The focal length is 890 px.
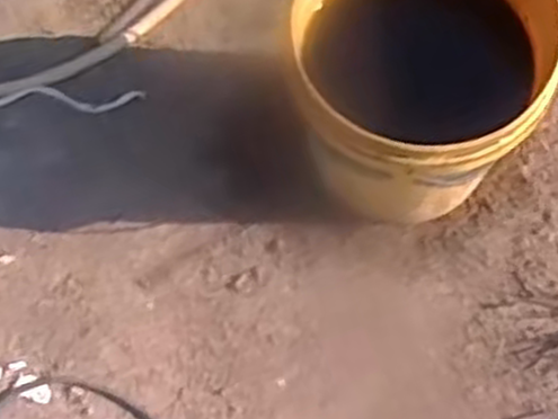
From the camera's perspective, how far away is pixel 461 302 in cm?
120.8

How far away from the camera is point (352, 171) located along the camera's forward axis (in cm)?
119.5

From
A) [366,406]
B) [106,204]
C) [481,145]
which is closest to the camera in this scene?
[481,145]

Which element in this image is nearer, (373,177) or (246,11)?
(373,177)

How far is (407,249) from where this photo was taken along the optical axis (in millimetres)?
1218

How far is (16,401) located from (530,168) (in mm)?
778

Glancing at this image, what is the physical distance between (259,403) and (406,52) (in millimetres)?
537

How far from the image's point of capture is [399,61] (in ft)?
4.235

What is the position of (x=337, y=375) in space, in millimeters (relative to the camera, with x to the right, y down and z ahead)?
(79, 224, 1194)

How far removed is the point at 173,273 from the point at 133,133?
0.767ft

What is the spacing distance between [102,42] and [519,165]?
63.7 centimetres

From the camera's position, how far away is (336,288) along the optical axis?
3.977ft

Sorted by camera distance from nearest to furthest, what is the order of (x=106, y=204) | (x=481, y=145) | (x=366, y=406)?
(x=481, y=145), (x=366, y=406), (x=106, y=204)

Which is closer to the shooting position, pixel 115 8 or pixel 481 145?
pixel 481 145

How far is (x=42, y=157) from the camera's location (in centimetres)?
131.0

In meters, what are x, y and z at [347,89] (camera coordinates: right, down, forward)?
(0.081, -0.141, 1.051)

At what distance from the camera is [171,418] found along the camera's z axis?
46.70 inches

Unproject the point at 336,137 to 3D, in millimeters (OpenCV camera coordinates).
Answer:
(77, -95, 1190)

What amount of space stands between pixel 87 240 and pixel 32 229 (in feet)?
0.316

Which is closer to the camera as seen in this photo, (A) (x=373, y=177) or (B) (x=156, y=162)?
(A) (x=373, y=177)

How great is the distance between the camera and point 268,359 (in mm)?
1196

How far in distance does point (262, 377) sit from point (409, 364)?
200 millimetres

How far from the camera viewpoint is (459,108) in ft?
4.267
